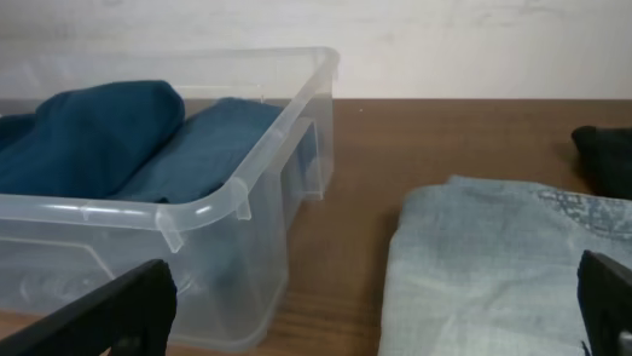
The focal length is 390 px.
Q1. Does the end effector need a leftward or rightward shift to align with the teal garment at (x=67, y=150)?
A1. left

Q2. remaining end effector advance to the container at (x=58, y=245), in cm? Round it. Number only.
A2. 11

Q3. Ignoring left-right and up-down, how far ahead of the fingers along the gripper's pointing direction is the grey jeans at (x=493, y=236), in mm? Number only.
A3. 149

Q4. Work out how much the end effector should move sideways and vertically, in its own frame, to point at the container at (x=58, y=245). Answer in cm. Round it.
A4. left: 18, then down: 8

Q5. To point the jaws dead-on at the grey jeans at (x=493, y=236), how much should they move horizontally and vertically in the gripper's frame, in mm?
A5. right: 92, then down: 106

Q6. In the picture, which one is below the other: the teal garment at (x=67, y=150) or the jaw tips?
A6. the jaw tips

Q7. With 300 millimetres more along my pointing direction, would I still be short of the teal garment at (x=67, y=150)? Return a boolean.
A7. false

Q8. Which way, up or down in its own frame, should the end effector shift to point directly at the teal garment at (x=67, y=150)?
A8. down

